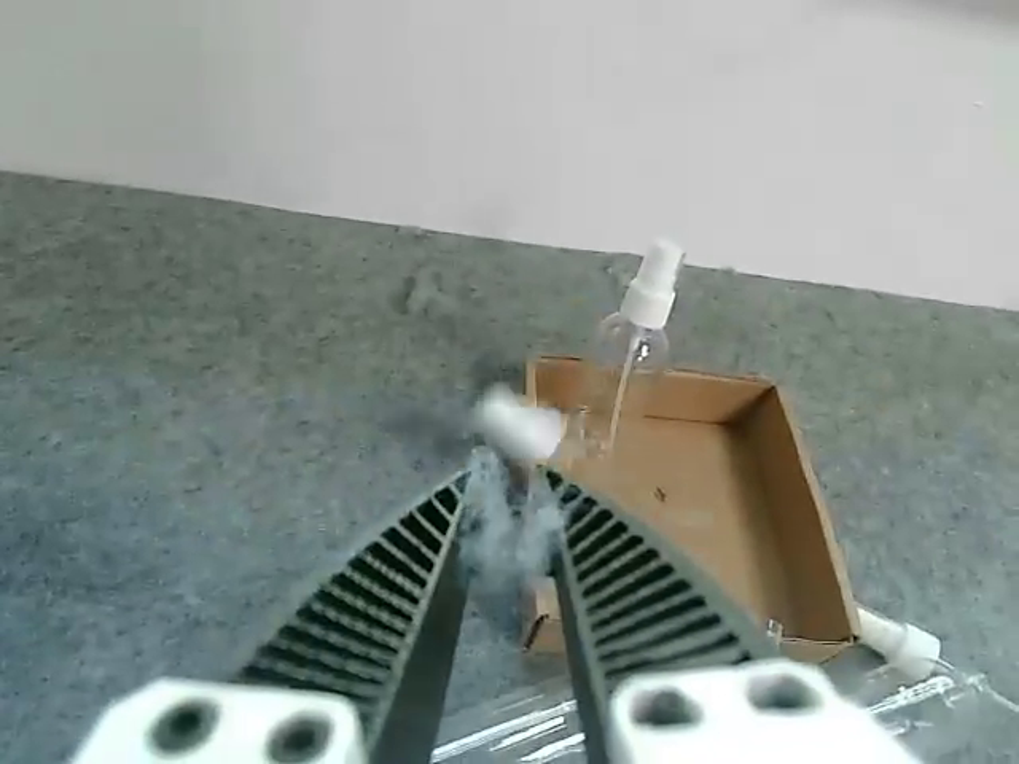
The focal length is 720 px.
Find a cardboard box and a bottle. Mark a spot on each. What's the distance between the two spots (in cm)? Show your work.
Cardboard box: at (712, 470), depth ≈ 42.6 cm
Bottle: at (628, 358), depth ≈ 37.3 cm
Offset across the image ≈ 8.7 cm
Depth offset = 42.6 − 37.3 = 5.3 cm
Total distance = √(offset across the image² + depth offset²) = √(8.7² + 5.3²) = 10.2 cm
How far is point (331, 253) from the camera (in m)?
0.50
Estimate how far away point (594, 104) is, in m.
0.47
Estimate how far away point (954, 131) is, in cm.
47.7
